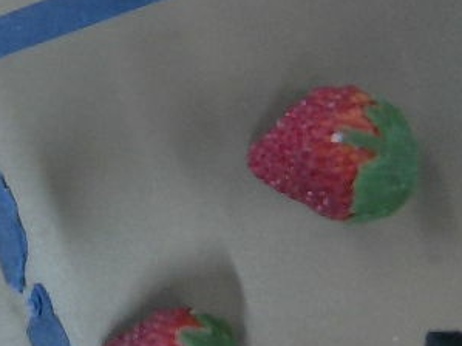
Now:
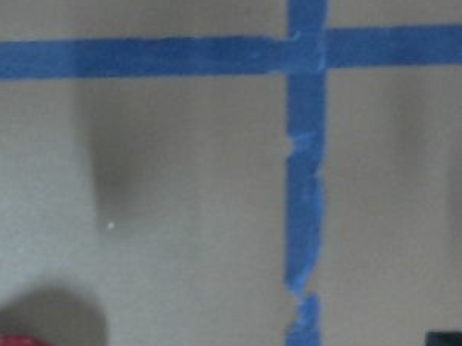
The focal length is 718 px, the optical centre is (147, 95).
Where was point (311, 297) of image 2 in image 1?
[36, 286]
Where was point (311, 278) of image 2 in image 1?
[29, 269]
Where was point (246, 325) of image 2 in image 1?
out of view
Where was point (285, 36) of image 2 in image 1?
out of view
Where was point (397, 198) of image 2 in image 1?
[78, 168]
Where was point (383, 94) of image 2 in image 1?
[27, 77]
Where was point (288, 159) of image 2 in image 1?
out of view
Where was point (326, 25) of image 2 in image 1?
out of view
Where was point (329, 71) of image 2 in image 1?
out of view
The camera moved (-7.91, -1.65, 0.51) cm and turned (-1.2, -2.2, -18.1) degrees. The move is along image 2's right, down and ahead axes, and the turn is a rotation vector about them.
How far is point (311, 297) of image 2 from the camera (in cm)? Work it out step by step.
Same point in image 1: (36, 286)
Lens distortion: small
Without the rotation = (36, 286) rotated by (1.2, 2.2, 18.1) degrees = (13, 230)
Parallax in x = 13 - 311 = -298 px
Pixels from centre = 13 - 147 = -134 px
Depth = (focal length * move right - pixels from centre * move ahead) / parallax = (718 * (-7.91) - (-134) * 0.51) / (-298) = (-5679.38 - (-68.34)) / (-298) = -5611.04 / (-298) = 18.8 cm
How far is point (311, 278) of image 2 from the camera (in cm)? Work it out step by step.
Same point in image 1: (29, 269)
Lens distortion: small
Without the rotation = (29, 269) rotated by (1.2, 2.2, 18.1) degrees = (12, 212)
Parallax in x = 12 - 311 = -299 px
Pixels from centre = 12 - 147 = -135 px
Depth = (focal length * move right - pixels from centre * move ahead) / parallax = (718 * (-7.91) - (-135) * 0.51) / (-299) = (-5679.38 - (-68.85)) / (-299) = -5610.53 / (-299) = 18.8 cm
